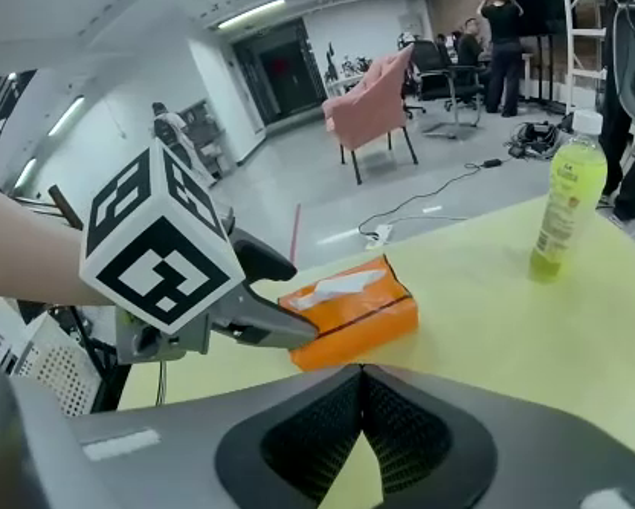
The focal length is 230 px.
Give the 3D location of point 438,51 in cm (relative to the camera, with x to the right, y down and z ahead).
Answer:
(111.0, -205.4, 163.6)

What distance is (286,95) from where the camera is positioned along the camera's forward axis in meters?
5.29

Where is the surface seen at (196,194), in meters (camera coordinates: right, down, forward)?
(-0.081, -0.039, 0.147)

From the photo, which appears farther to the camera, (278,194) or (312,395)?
(278,194)

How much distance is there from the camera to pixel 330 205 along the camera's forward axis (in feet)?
5.10

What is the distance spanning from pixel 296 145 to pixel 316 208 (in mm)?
2367

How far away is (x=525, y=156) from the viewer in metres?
1.15

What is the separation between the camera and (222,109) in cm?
359.7

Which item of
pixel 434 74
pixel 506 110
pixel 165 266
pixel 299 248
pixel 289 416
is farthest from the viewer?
pixel 506 110

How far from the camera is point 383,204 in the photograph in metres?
1.33

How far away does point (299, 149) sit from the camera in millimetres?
3235

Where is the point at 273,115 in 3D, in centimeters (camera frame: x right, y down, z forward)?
(-124.1, -359.1, 556.9)

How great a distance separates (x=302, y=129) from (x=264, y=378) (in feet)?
17.54

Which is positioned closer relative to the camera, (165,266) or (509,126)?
(165,266)

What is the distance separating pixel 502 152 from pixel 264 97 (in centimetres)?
584.7

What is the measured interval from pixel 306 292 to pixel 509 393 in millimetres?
254

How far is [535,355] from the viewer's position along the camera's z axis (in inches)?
6.81

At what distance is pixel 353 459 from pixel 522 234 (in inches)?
15.88

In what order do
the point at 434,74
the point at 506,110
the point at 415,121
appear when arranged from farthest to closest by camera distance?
the point at 415,121, the point at 506,110, the point at 434,74

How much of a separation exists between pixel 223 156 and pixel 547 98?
4900 millimetres

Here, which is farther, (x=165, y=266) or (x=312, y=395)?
(x=165, y=266)

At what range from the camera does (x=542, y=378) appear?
0.502 feet

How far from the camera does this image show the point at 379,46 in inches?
159.82
